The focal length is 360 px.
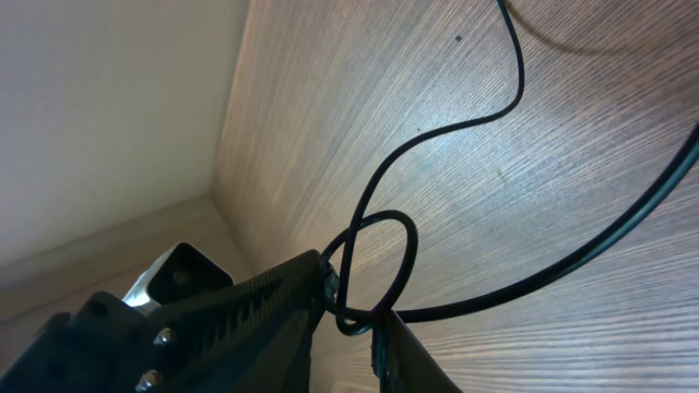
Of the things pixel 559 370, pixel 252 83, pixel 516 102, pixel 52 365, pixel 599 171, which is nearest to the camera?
pixel 52 365

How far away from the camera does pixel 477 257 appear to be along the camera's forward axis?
34.0cm

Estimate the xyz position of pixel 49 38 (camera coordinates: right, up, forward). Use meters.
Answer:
(-0.327, 0.174, 0.387)

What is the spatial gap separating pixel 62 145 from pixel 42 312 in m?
0.413

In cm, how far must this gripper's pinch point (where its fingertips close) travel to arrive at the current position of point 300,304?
2.3

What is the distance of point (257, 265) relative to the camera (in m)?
0.866

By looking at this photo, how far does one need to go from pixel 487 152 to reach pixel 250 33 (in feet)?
1.242

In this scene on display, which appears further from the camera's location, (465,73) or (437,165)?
(437,165)

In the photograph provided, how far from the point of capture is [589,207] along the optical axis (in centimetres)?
24.9

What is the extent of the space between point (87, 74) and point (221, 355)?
498 millimetres

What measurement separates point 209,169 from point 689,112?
0.815 meters

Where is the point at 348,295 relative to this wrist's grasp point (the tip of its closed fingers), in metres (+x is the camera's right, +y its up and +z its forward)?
(0.005, -0.123, 0.468)

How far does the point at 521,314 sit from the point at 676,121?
0.657 feet

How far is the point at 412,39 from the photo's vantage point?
1.012ft

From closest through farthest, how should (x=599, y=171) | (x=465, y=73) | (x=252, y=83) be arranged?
(x=599, y=171) → (x=465, y=73) → (x=252, y=83)

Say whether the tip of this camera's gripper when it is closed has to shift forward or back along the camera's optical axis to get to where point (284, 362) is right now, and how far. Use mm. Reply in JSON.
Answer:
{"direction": "back", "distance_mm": 31}

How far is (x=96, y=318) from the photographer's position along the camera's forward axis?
0.422 feet

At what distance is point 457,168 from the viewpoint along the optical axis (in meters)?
0.322

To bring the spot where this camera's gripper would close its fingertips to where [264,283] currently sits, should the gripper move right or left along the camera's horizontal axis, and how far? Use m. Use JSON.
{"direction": "left", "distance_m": 0.029}

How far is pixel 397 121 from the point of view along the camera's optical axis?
35.6cm

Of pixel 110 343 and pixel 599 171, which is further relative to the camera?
pixel 599 171

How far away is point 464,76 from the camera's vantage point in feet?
0.932

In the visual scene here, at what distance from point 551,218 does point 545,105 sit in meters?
0.087

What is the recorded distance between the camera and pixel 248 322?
0.111 m

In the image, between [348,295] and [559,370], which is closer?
[559,370]

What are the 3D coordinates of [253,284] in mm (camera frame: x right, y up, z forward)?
(-34, -32, 129)

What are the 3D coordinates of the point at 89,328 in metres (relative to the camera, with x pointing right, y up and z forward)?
(-0.091, -0.047, 0.124)
